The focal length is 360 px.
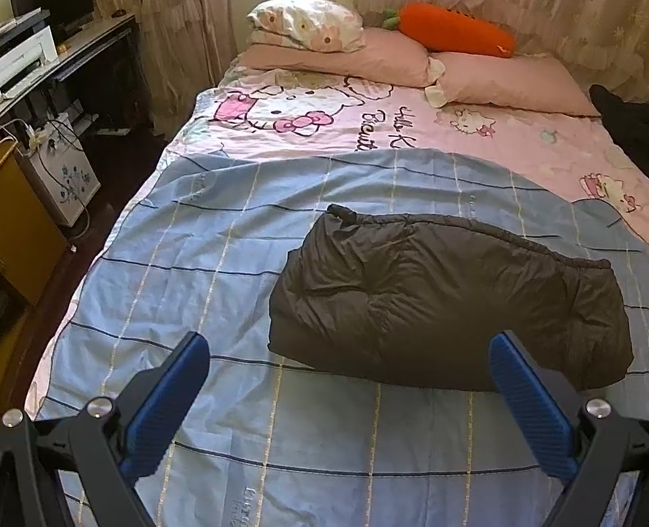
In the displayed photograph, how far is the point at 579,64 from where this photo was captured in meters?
1.013

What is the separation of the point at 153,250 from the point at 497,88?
3.513ft

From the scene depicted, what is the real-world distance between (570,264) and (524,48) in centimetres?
112.1

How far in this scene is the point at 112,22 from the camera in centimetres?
109.8

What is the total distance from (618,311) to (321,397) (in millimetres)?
510

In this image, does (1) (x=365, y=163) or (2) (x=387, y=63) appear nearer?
(1) (x=365, y=163)

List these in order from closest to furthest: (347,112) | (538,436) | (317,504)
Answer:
(538,436) < (317,504) < (347,112)

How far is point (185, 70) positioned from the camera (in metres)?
1.349

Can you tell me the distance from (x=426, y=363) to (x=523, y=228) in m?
0.428

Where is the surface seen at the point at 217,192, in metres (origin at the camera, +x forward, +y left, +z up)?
(0.718, 0.229, 0.149)

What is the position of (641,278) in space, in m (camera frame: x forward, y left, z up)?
(0.582, -0.744, -0.054)

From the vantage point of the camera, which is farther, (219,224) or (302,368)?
(219,224)

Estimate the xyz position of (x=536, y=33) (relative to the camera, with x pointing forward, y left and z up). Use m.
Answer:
(1.001, -0.845, 0.912)

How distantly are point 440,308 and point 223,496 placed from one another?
406 millimetres

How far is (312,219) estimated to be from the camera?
27.27 inches

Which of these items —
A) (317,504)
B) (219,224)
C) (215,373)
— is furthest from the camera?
(219,224)

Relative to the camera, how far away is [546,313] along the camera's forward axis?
0.441 m

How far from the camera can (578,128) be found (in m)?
0.908

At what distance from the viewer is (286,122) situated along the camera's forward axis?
89.0cm

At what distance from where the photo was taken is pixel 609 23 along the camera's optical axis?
82.0 cm

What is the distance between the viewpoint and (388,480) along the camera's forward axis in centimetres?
42.9

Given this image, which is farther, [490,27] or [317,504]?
[490,27]

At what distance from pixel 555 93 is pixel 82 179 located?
1.919m
